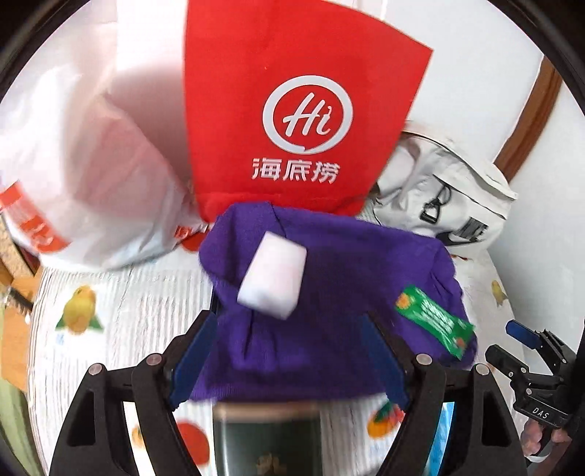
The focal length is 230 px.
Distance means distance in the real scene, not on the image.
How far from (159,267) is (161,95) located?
0.741 ft

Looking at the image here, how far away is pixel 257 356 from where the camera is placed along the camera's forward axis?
0.198 metres

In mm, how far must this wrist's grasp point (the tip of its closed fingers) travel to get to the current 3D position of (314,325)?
112

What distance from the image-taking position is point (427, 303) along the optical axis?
0.849 feet

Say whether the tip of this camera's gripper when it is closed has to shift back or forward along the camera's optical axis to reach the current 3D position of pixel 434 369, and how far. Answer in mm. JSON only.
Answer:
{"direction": "back", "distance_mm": 69}

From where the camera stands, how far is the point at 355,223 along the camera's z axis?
0.937 feet

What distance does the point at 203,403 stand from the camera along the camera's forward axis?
169mm

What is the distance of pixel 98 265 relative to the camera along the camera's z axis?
18.1 centimetres

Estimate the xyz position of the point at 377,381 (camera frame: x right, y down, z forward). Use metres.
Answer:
(0.097, 0.138, 0.204)

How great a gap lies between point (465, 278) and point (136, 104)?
0.610m

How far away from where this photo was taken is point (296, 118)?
179 mm

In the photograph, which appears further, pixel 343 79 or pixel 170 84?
pixel 170 84

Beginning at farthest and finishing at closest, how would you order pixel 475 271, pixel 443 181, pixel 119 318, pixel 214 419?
pixel 475 271 → pixel 443 181 → pixel 119 318 → pixel 214 419

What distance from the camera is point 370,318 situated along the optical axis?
0.330 ft

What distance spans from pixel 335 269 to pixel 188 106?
24.3cm

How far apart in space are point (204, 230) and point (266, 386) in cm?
20.1

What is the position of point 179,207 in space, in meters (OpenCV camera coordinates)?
(-0.133, -0.057, 0.246)

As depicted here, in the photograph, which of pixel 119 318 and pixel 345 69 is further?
pixel 119 318

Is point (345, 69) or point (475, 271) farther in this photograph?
point (475, 271)

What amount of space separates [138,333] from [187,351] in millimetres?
170

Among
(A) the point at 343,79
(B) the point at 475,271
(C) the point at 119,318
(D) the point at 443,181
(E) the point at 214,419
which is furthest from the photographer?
(B) the point at 475,271

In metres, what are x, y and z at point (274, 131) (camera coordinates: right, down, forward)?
(-0.014, -0.115, 0.188)

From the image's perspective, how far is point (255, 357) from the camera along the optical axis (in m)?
0.197

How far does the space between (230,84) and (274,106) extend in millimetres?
44

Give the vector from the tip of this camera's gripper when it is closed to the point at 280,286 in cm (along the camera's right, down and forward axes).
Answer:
(-0.7, -0.6, 7.5)

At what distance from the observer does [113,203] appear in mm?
143

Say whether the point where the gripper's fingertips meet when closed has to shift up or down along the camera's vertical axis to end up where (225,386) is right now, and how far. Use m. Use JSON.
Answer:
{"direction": "down", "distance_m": 0.072}
